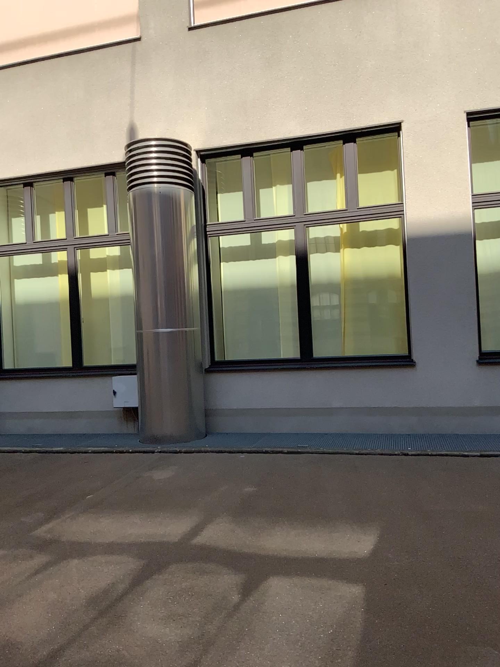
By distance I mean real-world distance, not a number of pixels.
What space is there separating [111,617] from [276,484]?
221 centimetres

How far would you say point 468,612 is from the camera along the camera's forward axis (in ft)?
8.59

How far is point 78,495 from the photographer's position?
15.5 ft

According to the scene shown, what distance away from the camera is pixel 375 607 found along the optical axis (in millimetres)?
2699

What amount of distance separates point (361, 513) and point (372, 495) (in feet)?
1.35

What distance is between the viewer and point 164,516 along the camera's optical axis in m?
4.09

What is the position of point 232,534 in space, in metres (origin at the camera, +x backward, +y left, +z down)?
(-3.68, 0.13, 1.35)

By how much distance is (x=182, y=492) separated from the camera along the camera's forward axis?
462cm

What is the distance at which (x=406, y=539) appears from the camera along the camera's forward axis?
136 inches

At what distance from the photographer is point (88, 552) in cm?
352

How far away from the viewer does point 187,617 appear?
2.68 meters

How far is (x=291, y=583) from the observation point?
2.97 m

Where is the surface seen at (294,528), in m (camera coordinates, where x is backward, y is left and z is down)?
(-3.73, -0.29, 1.33)

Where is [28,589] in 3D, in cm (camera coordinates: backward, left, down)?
(-307, 123, 142)
